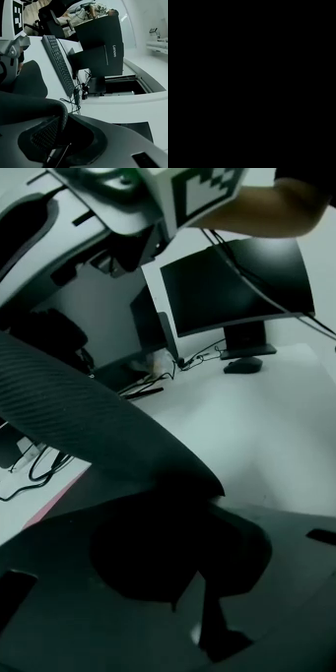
**Depth ordering question: the point at x=110, y=51 in front of the point at x=103, y=88 relative to the camera?
(A) No (B) Yes**
B

**For this image, determine the depth of the point at x=118, y=104.
(A) 460 mm (B) 695 mm**
B

**How much more distant from the viewpoint is the point at x=123, y=121 than the point at x=118, y=124?
(A) 344 mm (B) 81 mm (C) 213 mm (D) 131 mm**
C

**distance camera the point at x=111, y=36
(A) 307 mm (B) 457 mm (C) 682 mm (D) 1017 mm**
B

**In this photo, does the point at x=102, y=60 lie less than 1000 mm from the point the shot was taken from?
(A) No (B) Yes**
B

